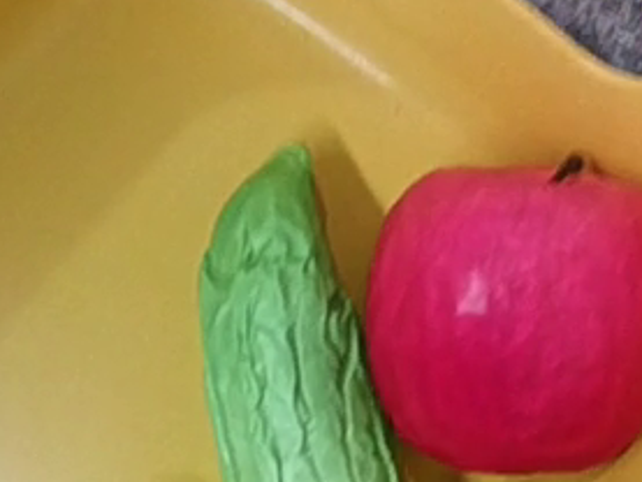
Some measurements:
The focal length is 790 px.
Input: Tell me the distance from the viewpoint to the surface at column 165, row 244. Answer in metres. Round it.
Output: 0.21 metres
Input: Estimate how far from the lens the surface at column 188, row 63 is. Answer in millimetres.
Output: 210 millimetres
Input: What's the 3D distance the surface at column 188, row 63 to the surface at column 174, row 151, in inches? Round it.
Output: 1 inch
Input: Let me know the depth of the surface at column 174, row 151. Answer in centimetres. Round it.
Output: 21 centimetres
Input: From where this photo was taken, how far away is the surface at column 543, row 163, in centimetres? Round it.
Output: 21 centimetres
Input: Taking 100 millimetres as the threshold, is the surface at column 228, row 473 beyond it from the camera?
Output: yep
